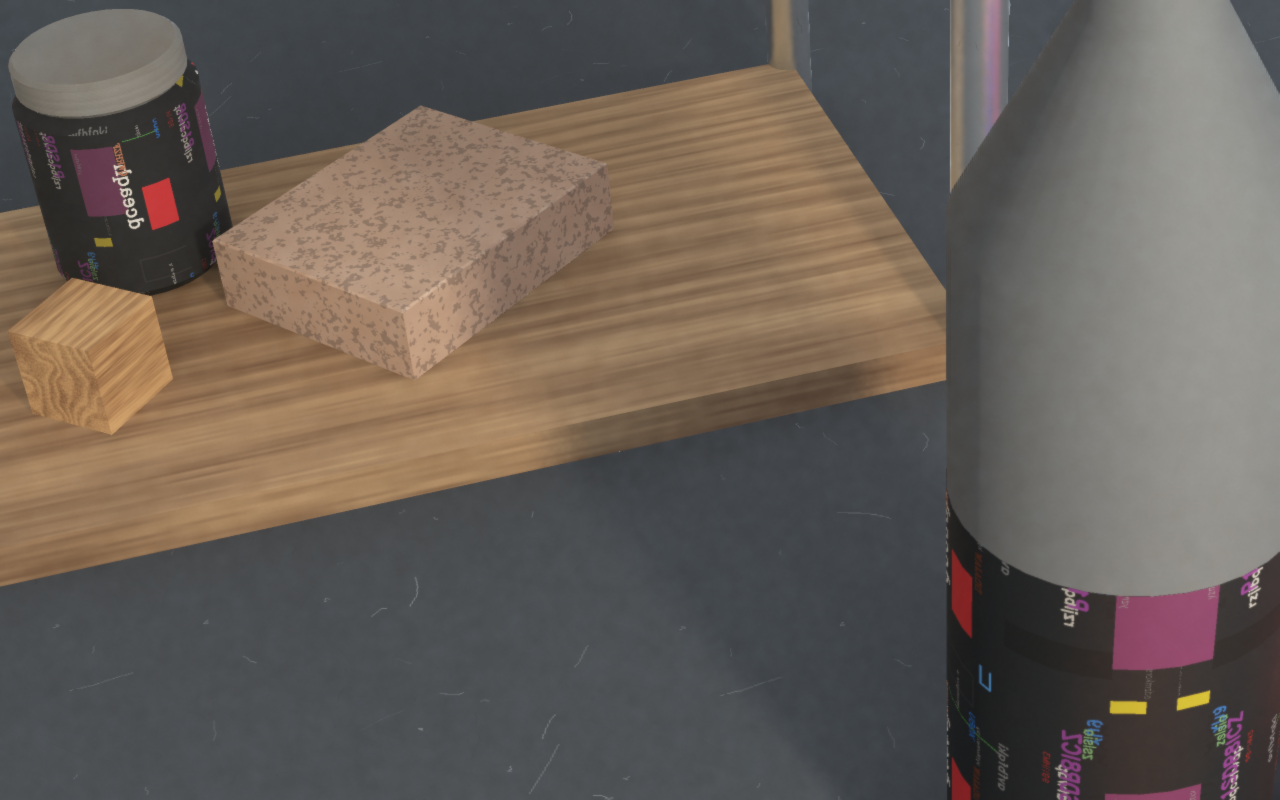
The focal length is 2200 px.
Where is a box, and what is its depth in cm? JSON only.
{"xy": [415, 239], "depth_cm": 86.9}
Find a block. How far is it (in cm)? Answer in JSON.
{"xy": [91, 355], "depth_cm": 81.5}
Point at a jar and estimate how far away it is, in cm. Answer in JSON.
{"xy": [120, 150], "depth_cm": 86.8}
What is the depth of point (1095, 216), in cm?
46.7
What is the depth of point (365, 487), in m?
0.810
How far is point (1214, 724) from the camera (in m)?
0.540
